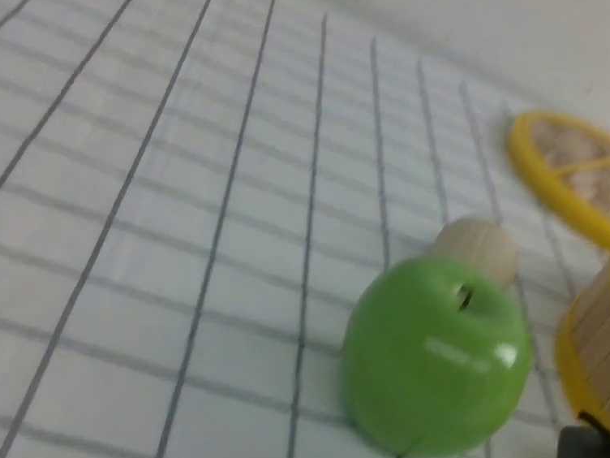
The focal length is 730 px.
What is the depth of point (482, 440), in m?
0.304
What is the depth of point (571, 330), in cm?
43.2
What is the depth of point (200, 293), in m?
0.334
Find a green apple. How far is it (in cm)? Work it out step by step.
Position in the image: (437, 346)
Edge pixels: (382, 446), (482, 275)
Span in pixels = √((482 − 382)² + (446 − 275)²) = 198 px
Physical span ≈ 8.3 cm
Depth = focal length × physical span ÷ span in pixels = 730 × 8.3 ÷ 198 = 30.6 cm
